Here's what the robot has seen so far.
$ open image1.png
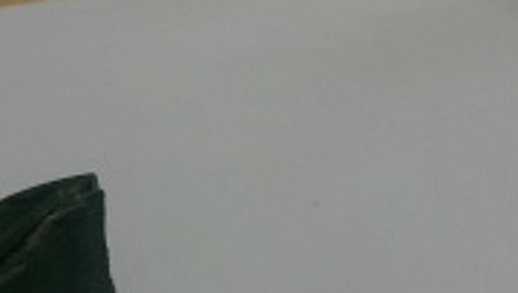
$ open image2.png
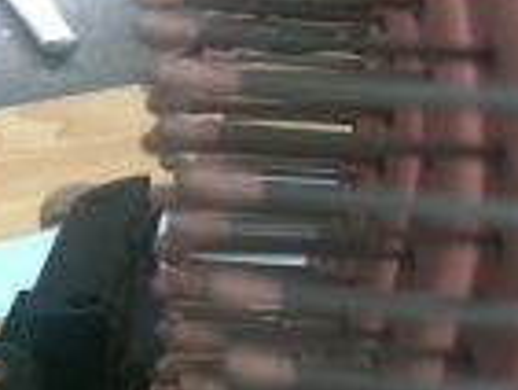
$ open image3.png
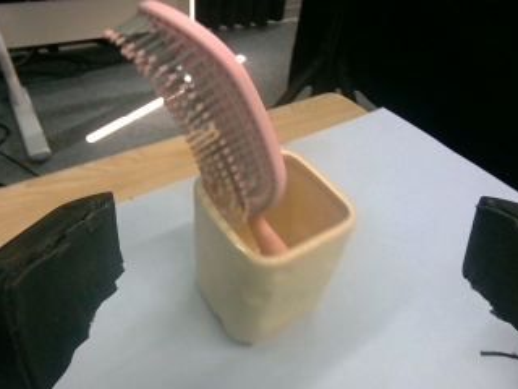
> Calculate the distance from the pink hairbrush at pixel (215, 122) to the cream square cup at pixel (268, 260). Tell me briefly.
Roughly 0.075 m in a straight line.
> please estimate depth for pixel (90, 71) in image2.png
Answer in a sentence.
I'd say 1.448 m.
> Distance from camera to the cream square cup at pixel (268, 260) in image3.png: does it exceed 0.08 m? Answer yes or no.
Yes.
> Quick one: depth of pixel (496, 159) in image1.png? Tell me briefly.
About 0.249 m.
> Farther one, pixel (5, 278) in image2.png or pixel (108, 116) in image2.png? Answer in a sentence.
That would be pixel (108, 116) in image2.png.
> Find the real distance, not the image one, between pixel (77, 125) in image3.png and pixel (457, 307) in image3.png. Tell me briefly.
1.480 m or so.
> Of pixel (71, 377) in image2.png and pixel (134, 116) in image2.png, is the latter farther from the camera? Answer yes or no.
Yes.
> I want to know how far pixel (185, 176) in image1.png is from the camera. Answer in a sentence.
I'd say 0.262 m.
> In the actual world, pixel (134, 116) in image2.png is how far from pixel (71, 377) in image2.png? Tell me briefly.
0.339 m
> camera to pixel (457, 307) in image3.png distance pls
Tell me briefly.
Around 0.305 m.
